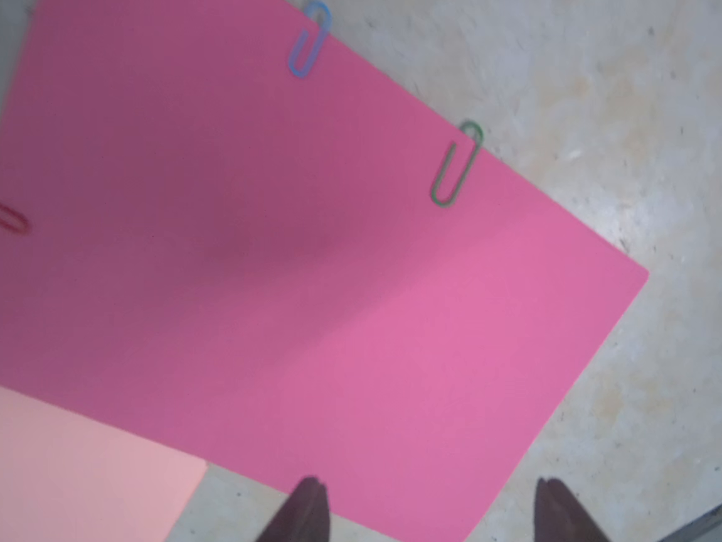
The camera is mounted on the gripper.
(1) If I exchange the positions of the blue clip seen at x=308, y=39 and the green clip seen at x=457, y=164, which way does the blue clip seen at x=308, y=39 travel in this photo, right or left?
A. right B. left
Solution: A. right
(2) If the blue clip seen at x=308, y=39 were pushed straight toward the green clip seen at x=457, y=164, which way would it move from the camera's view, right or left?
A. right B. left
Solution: A. right
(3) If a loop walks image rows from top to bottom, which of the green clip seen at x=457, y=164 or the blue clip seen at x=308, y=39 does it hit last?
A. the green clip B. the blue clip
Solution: A. the green clip
